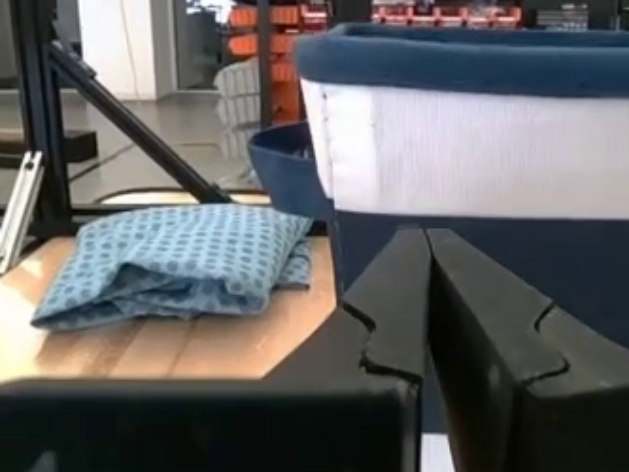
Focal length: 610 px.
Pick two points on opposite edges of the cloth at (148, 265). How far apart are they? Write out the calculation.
Physical size ≈ 24.3 cm
Edge pixels: (61, 273), (309, 252)
Size in the image = sqrt((309 - 61)^2 + (273 - 252)^2) = 249 px
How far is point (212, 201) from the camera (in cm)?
74.0
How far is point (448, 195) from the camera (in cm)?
14.0
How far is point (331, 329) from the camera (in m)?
0.068
